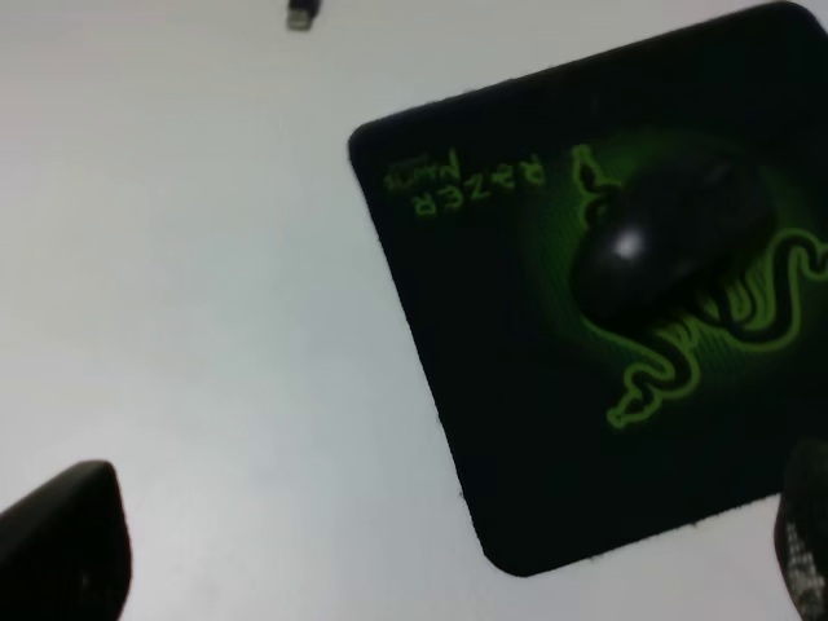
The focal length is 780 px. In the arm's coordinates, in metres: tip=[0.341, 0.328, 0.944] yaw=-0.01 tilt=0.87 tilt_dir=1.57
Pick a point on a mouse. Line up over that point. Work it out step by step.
Mouse: pixel (673, 234)
Spot straight below the gripper: below the picture
Gap right in the picture ≈ 0.107 m
Gap up in the picture ≈ 0.159 m
Picture right, in the arm's axes = (cos(yaw), sin(yaw)) = (cos(-0.01), sin(-0.01)) = (1.000, -0.010)
Picture up, in the arm's axes = (-sin(yaw), cos(yaw)) = (0.010, 1.000)
Move = gap right × picture right + gap up × picture up = 0.107 × (1.000, -0.010) + 0.159 × (0.010, 1.000) = (0.109, 0.158) m
Goal = tip + move = (0.341, 0.328) + (0.109, 0.158) = (0.450, 0.486) m
Distance to move = √(0.109² + 0.158²) = 0.192 m
Already lined up (within 0.02 m)? 0.192 ≥ 0.02, so no
